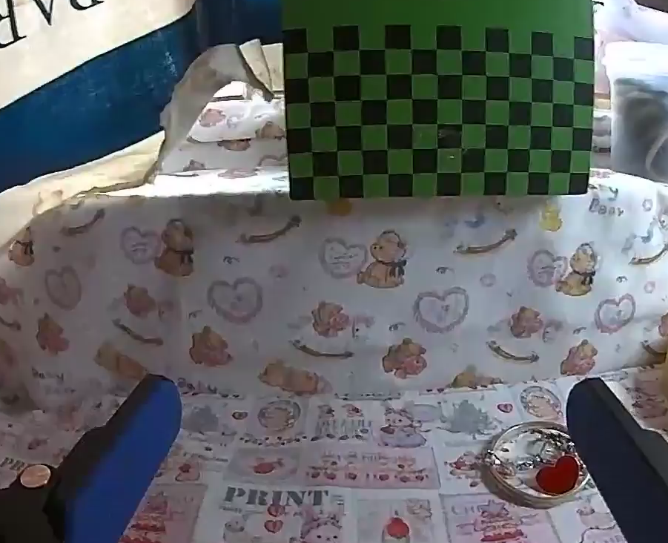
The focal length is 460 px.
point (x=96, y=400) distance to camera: 0.31 meters
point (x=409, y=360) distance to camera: 0.30 meters
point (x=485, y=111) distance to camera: 0.22 meters
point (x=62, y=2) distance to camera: 0.20 meters
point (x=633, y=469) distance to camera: 0.07 meters
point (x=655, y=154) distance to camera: 0.26 meters
